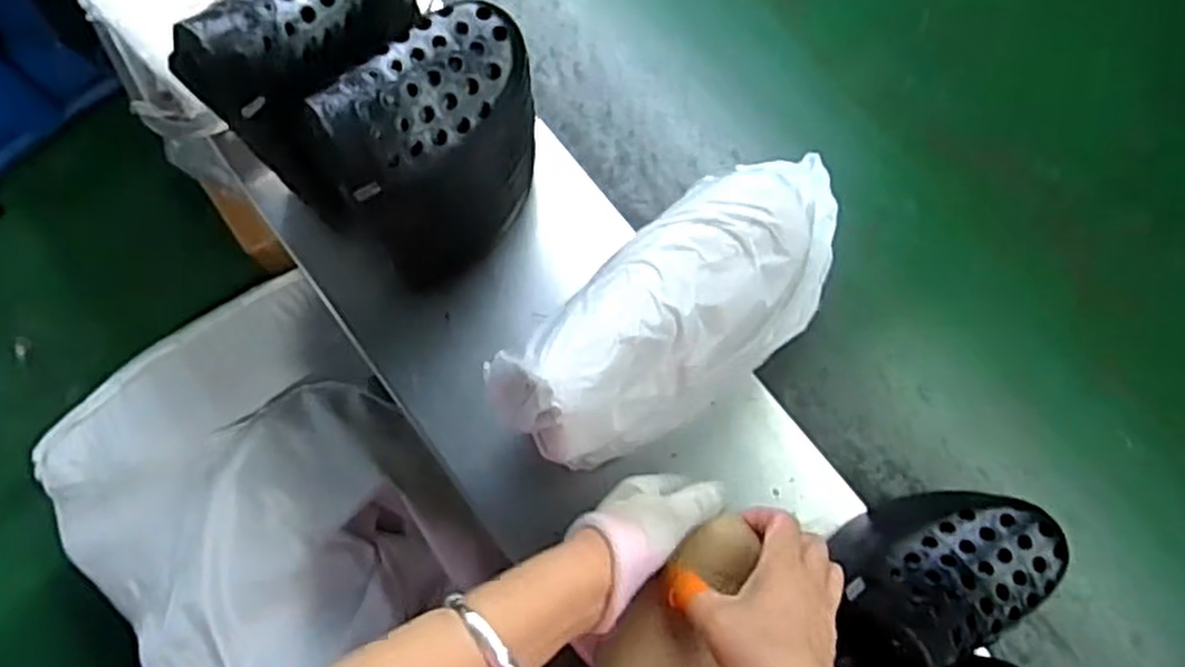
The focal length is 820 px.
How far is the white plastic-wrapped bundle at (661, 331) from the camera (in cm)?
55.4
